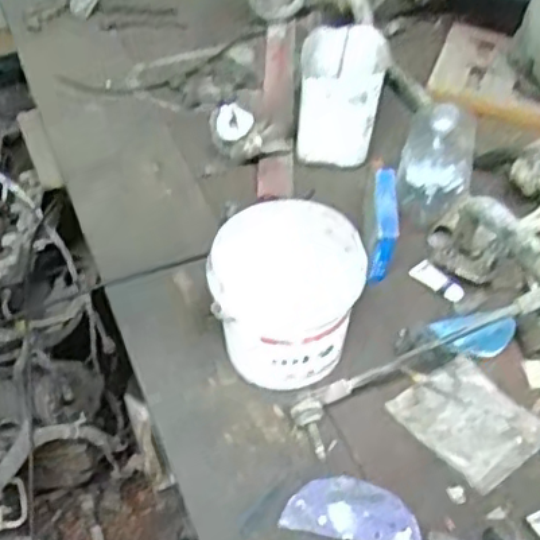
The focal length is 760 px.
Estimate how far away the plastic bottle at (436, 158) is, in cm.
112.1
